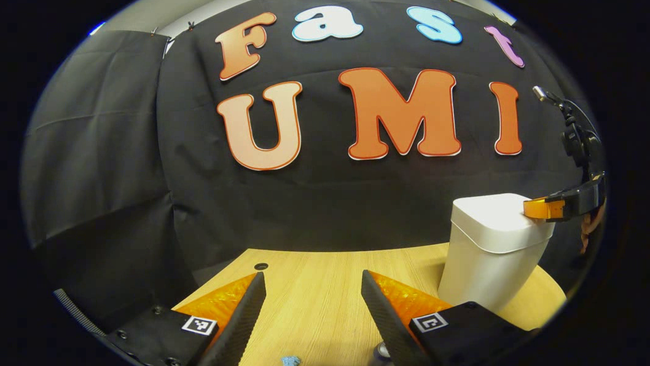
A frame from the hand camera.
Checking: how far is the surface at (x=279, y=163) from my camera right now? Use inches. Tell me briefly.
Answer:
The depth is 23.3 inches.
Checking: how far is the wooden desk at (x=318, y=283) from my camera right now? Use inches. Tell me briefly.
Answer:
The depth is 19.8 inches.
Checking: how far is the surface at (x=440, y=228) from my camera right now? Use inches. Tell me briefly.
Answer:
The depth is 22.7 inches.
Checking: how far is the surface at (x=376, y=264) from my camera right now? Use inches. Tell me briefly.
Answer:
The depth is 22.5 inches.
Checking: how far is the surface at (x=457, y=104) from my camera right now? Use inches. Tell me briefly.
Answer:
The depth is 17.6 inches.
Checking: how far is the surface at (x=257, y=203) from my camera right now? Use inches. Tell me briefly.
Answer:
The depth is 25.3 inches.
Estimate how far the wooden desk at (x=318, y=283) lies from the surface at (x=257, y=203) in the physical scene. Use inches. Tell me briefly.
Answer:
They're about 14.2 inches apart.
